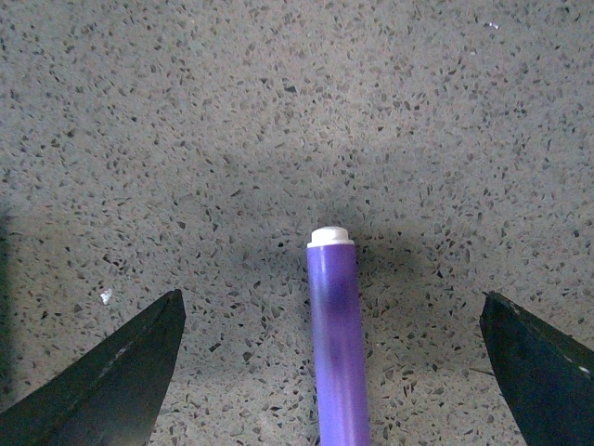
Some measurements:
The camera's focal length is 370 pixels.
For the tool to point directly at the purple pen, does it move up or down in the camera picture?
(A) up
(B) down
B
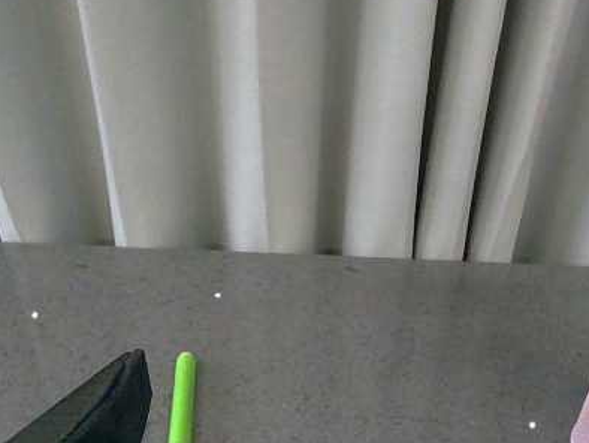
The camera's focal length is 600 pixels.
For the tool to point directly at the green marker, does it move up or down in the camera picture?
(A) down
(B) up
A
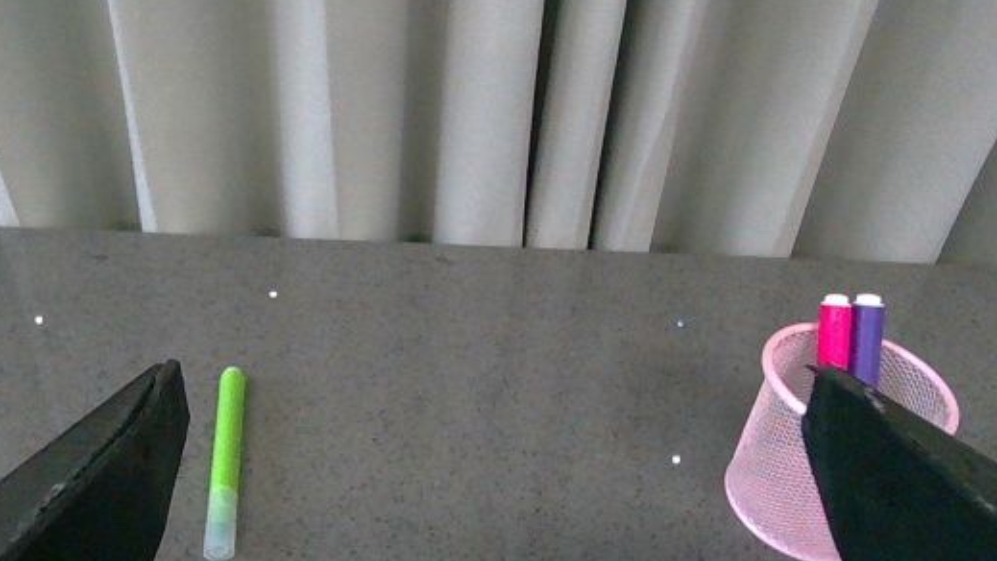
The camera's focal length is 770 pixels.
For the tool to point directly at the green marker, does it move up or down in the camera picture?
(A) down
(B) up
A
